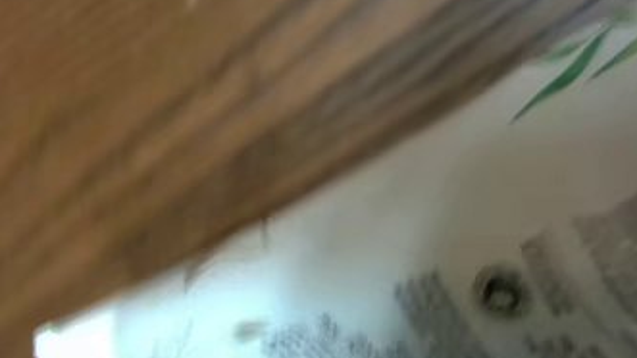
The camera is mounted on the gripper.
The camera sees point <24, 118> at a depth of 17.8 cm.
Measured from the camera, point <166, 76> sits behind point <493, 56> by 2.6 cm.
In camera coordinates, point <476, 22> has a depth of 13.5 cm.
